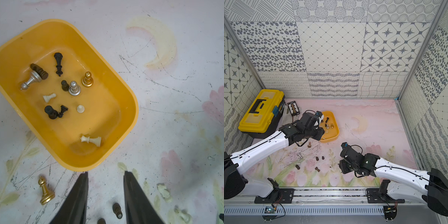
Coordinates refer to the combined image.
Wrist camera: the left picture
> Estimate the physical length of the storage box at (7,58) from the picture. Answer in m. Number only.
0.245
> I'm about to grab the storage box at (7,58). How wide is it? Answer in m. Number only.
0.163
